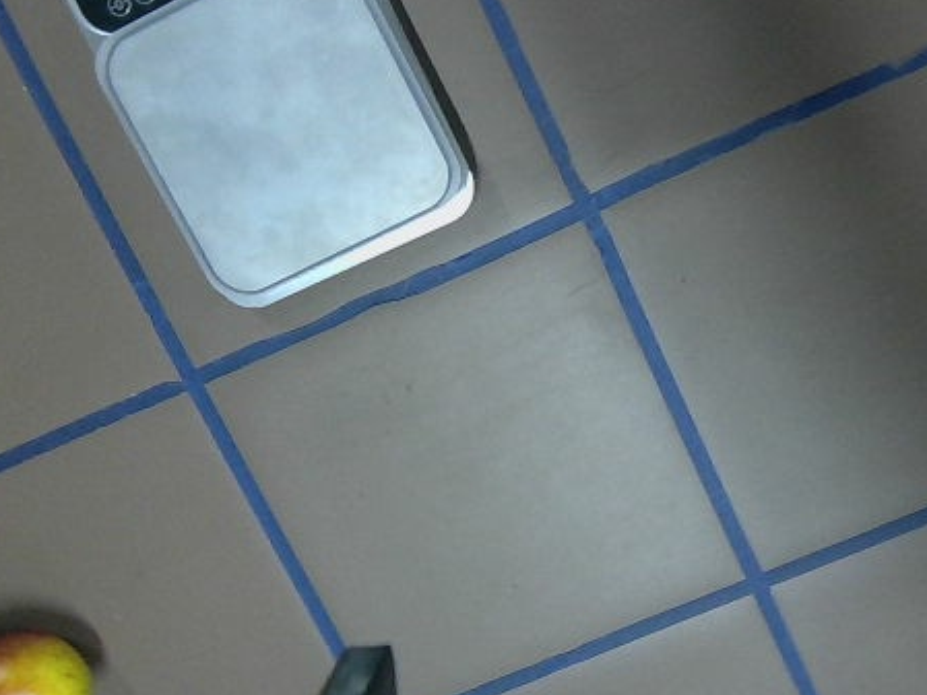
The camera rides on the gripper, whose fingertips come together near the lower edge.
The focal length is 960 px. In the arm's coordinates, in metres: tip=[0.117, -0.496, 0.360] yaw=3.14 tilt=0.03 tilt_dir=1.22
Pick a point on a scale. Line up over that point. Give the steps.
Scale: at (273, 87)
Where the gripper would land: (641, 327)
Offset right in the image ≈ -0.179 m
Offset up in the image ≈ 0.130 m
Image right, in the arm's axes = (cos(yaw), sin(yaw)) = (cos(3.14), sin(3.14)) = (-1.000, 0.002)
Image up, in the arm's axes = (-sin(yaw), cos(yaw)) = (-0.002, -1.000)
Move = offset right × image right + offset up × image up = -0.179 × (-1.000, 0.002) + 0.130 × (-0.002, -1.000) = (0.179, -0.130) m
Goal = tip + move = (0.117, -0.496) + (0.179, -0.130) = (0.296, -0.626) m
Length of the move = √(0.179² + (-0.130)²) = 0.221 m
Lined up already (within 0.02 m)? 0.221 ≥ 0.02, so no
